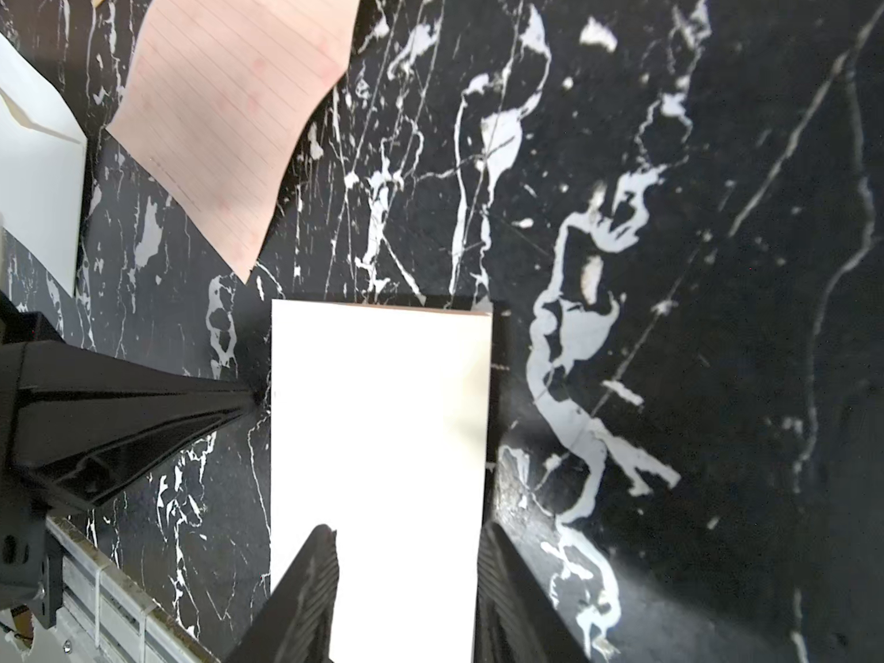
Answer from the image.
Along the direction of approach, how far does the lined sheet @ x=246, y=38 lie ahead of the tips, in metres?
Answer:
0.154 m
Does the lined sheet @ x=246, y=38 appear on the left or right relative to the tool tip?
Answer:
left
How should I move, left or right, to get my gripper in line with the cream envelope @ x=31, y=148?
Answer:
left
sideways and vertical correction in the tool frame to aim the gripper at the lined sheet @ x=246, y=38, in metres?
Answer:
0.078 m left / 0.118 m up
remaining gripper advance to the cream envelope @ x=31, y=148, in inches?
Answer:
10.3 in
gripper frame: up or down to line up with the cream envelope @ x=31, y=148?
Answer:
up
